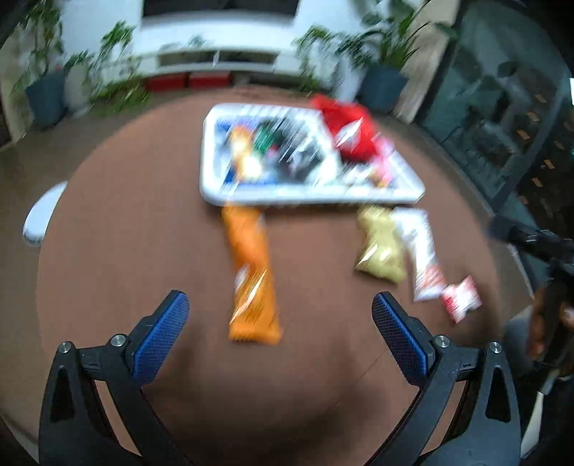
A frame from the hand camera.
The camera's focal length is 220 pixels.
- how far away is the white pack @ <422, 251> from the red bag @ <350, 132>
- approximately 7.8 inches
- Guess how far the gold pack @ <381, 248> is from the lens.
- approximately 9.9 inches
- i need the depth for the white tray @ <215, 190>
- approximately 9.4 inches
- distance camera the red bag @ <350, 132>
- approximately 11.6 inches
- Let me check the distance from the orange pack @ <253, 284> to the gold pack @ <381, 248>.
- approximately 6.1 inches
